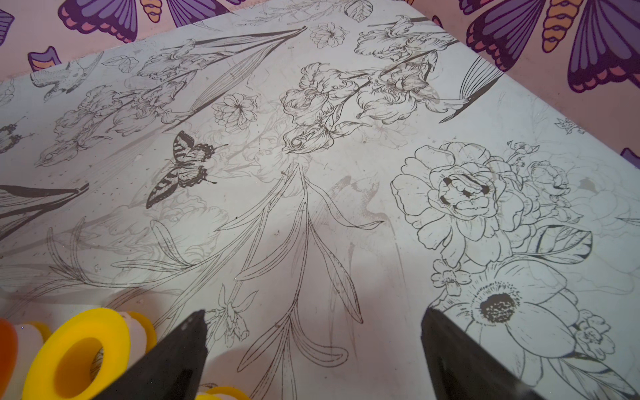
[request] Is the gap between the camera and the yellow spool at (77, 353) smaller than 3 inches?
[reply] no
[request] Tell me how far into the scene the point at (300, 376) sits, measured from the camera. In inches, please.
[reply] 5.4 inches
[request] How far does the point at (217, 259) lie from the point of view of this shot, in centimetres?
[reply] 17.9 centimetres
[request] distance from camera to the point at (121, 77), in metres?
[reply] 0.321 metres
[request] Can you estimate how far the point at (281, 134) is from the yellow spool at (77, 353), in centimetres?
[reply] 21.4 centimetres
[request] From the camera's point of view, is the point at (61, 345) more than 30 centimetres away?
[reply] no
